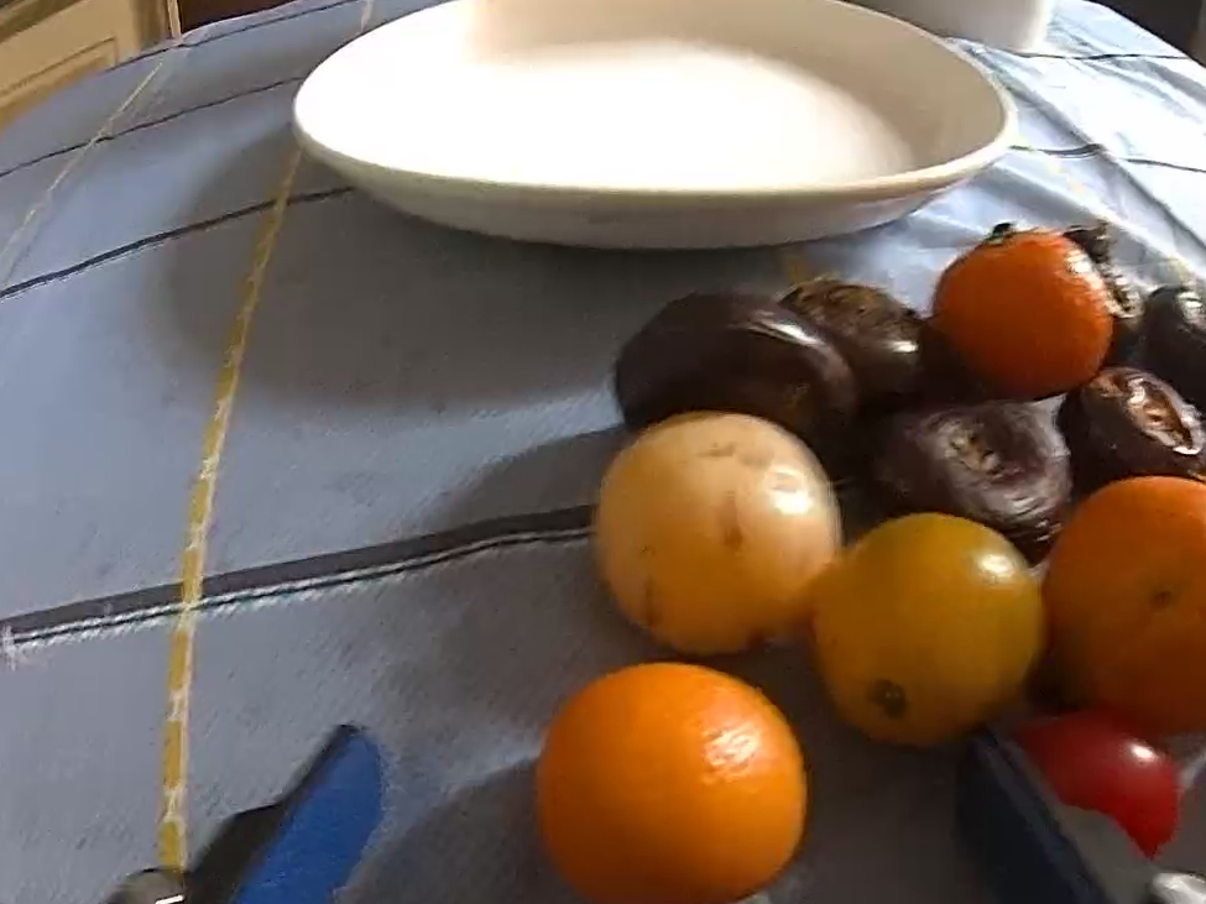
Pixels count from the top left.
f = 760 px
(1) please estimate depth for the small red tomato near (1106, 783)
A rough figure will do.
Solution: Approx. 0.09 m
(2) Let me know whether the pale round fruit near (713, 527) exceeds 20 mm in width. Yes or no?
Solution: Yes
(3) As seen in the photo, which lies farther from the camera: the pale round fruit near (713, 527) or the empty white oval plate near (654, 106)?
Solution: The empty white oval plate
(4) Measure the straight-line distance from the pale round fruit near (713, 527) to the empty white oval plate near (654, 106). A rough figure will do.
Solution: Approx. 0.22 m
